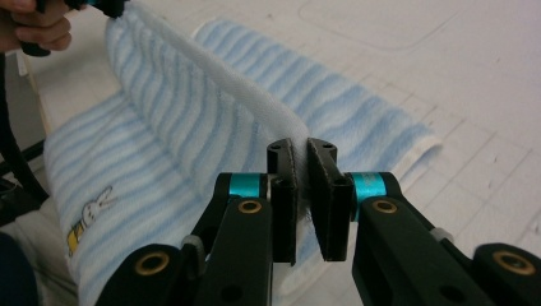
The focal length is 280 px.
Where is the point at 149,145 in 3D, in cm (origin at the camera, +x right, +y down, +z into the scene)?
(-9.6, -0.5, 22.1)

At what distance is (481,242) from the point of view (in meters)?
0.138

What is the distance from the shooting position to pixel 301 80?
0.227 metres

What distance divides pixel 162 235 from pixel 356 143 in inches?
5.26

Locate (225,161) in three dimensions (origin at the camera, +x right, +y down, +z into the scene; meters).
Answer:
(-0.028, 0.005, 0.172)

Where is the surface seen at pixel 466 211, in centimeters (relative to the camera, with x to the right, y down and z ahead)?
(10.6, 3.2, 14.9)

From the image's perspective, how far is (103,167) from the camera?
0.668 feet

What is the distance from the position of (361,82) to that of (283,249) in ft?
0.605

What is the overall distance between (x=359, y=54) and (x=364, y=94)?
0.065m

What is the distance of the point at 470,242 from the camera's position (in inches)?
5.48

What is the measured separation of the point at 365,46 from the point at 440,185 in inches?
5.87

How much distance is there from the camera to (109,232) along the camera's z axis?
6.53 inches

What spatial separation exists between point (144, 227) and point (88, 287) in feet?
0.129

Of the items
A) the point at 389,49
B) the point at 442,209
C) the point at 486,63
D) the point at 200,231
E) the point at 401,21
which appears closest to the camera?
the point at 200,231

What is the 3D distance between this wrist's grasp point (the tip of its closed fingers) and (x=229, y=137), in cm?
7.0

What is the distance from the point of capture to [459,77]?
209mm

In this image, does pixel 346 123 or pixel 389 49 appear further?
pixel 389 49

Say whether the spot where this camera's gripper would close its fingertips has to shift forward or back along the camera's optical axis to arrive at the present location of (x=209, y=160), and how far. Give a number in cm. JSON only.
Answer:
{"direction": "forward", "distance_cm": 6.7}

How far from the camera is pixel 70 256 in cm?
16.6

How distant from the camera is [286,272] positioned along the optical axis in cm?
13.5

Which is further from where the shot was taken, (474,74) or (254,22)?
(254,22)

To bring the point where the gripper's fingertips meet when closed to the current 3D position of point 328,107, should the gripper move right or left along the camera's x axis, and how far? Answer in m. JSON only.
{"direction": "right", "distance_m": 0.034}

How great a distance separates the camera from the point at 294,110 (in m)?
0.213

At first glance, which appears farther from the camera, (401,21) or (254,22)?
(254,22)

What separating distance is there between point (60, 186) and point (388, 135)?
234 millimetres

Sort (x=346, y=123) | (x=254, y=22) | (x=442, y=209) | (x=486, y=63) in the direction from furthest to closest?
(x=254, y=22), (x=486, y=63), (x=346, y=123), (x=442, y=209)

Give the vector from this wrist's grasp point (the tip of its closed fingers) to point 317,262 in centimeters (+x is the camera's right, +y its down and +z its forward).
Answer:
(1.5, 4.8, 2.6)
